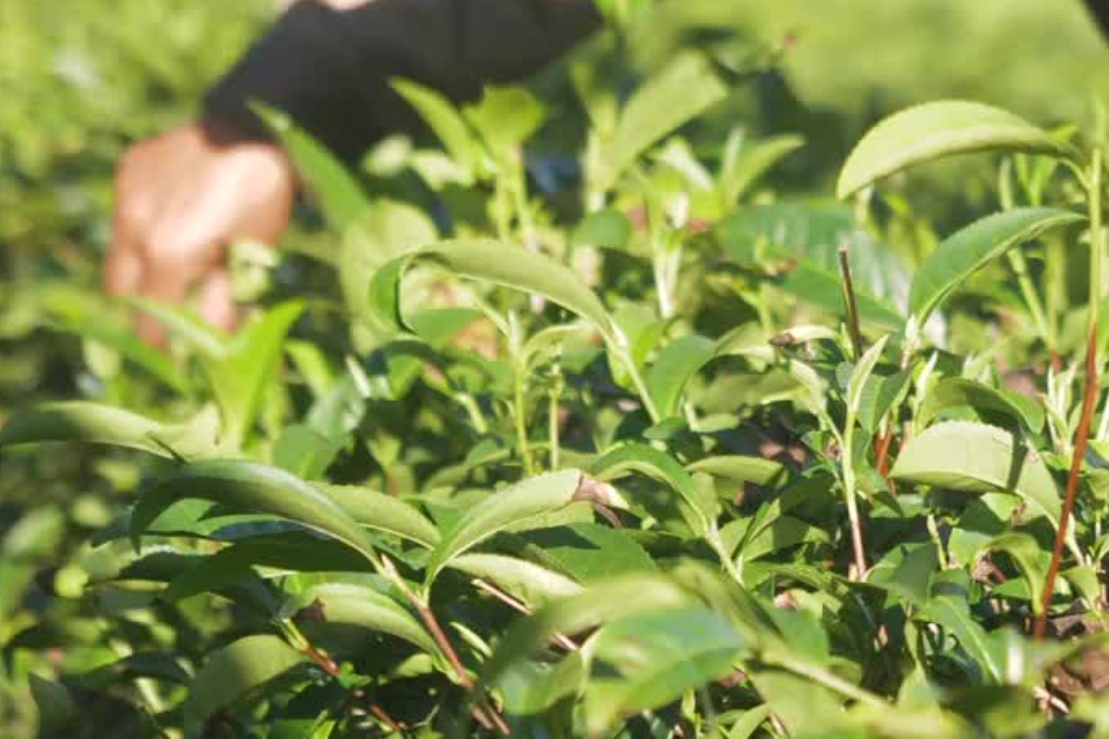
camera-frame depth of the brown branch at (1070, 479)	36 in
